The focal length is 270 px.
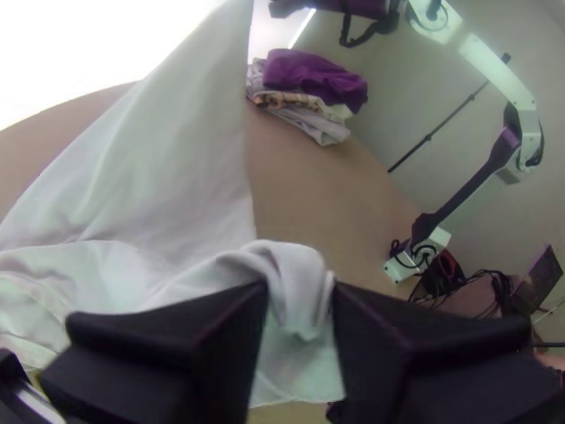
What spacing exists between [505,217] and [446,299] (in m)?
0.96

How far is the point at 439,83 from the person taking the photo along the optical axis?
1.42 m

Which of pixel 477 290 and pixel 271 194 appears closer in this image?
pixel 271 194

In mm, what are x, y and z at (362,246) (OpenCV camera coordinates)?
(163, 71, 535)

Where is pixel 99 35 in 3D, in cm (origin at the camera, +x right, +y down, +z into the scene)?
(-47.9, -45.3, 46.2)

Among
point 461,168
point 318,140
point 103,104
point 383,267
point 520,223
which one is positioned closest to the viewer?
point 103,104

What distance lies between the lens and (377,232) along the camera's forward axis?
58.3cm

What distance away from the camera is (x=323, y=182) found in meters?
0.58

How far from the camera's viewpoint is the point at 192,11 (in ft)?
1.99

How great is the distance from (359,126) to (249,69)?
1.50 metres

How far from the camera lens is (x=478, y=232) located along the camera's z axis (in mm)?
1385

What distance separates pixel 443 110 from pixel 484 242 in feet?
2.98

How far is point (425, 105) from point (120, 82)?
5.784ft

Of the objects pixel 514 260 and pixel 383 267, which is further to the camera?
pixel 514 260

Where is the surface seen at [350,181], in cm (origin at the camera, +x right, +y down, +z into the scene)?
(16.2, -7.3, 63.3)

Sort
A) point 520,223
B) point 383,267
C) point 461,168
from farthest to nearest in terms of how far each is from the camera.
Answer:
point 461,168 → point 520,223 → point 383,267

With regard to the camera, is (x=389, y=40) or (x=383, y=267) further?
(x=389, y=40)

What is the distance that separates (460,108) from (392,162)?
0.69 meters

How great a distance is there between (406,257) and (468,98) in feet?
4.59

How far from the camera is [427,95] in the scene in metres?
1.51

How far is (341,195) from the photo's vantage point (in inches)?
23.23

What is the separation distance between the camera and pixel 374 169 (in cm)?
72.4

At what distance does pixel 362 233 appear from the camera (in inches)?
21.97
